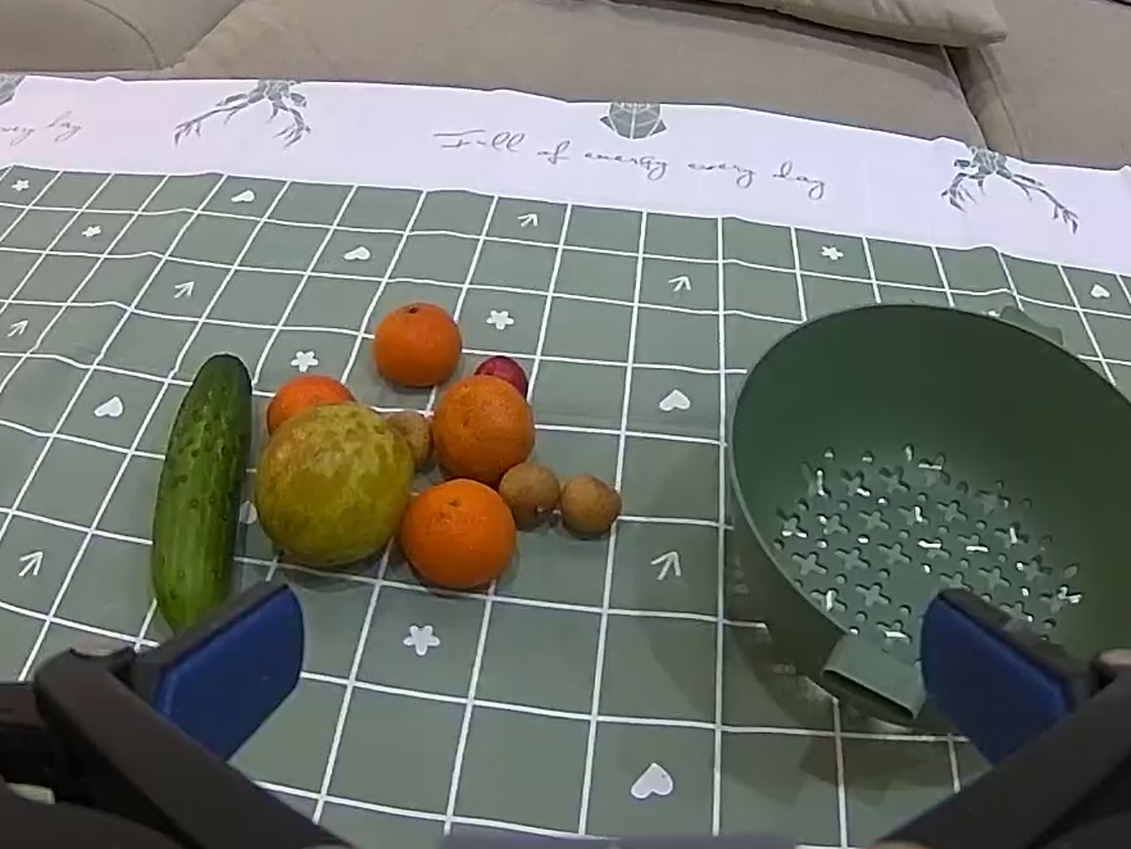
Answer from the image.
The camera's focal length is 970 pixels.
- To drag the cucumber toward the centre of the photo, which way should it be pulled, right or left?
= right
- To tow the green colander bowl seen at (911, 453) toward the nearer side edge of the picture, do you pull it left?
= no
